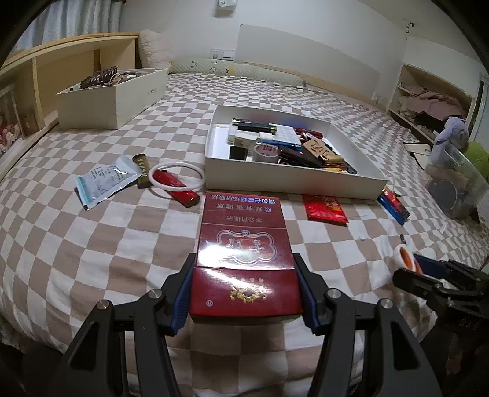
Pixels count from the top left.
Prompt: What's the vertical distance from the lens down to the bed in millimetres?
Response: roughly 156 millimeters

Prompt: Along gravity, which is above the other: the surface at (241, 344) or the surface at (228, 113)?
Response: the surface at (228, 113)

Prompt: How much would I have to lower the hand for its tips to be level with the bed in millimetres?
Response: roughly 43 millimeters

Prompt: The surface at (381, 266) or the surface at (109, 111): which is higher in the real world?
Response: the surface at (109, 111)

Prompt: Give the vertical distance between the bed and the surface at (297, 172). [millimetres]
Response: roughly 45 millimeters

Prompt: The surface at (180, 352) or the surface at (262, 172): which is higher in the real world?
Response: the surface at (262, 172)

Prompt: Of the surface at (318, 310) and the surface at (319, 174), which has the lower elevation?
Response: the surface at (319, 174)

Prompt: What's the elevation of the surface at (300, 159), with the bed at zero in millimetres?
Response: roughly 40 millimeters

